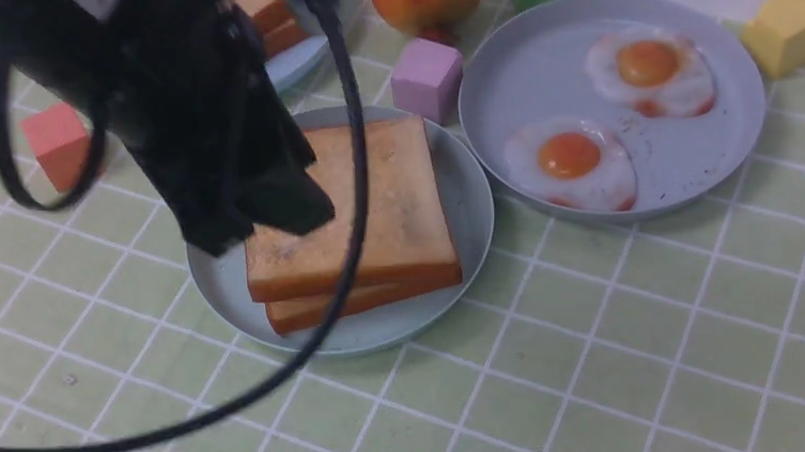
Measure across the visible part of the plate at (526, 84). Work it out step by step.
Actual size: about 18.7 cm
Edge pixels: (460, 108), (765, 108)
Apparent size = 765 - 460 = 305 px
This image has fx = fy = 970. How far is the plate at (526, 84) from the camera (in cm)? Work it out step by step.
Depth = focal length * actual size / apparent size = 970 * 18.7 / 305 = 59.5 cm
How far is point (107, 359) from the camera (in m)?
0.580
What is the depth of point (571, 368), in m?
0.538
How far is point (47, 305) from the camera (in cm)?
60.7
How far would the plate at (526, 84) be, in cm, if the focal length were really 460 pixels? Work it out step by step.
Depth = focal length * actual size / apparent size = 460 * 18.7 / 305 = 28.2 cm
